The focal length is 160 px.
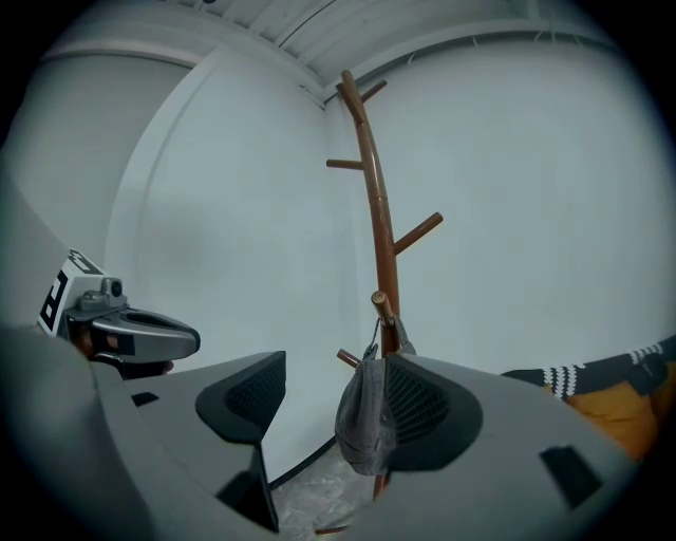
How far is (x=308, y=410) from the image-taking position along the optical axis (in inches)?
27.29

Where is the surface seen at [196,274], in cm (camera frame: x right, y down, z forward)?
(-45.9, 1.0, 41.9)

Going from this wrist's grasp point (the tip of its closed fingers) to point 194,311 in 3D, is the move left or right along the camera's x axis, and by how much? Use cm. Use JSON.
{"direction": "left", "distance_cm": 45.5}

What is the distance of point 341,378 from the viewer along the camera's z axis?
0.89 meters

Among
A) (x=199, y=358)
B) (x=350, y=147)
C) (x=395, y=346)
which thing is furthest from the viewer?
(x=350, y=147)

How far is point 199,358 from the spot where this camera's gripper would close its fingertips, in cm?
58.9

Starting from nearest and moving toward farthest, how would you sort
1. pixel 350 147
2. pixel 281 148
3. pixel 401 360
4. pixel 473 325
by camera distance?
pixel 401 360 → pixel 473 325 → pixel 281 148 → pixel 350 147

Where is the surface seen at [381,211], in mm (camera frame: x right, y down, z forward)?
(70, -95, 242)

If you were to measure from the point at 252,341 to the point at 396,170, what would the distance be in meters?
1.02

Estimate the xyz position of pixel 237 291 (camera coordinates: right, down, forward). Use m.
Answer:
(-0.367, 0.073, 0.520)

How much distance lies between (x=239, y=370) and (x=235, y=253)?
58.5 cm

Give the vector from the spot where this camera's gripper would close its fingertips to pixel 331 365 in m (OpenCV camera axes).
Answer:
(-0.034, 0.484, 0.728)

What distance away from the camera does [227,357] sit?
0.46 metres

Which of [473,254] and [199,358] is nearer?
[199,358]

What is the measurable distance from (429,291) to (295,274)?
23.43 inches

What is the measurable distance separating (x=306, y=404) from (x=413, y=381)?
0.92 meters

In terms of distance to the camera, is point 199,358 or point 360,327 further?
point 360,327

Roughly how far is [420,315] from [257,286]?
690mm

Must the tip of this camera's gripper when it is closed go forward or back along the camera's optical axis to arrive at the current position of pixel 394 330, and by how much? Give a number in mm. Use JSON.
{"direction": "forward", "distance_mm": 52}

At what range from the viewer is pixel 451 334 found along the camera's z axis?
55.2 cm

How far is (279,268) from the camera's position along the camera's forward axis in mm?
659

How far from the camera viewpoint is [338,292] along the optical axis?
2.986 feet

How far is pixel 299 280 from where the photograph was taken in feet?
2.39

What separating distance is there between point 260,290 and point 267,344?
8.99 inches

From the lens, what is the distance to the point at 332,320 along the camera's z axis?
0.86 m

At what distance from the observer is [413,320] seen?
0.66 m

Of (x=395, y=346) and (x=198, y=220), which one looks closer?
(x=395, y=346)
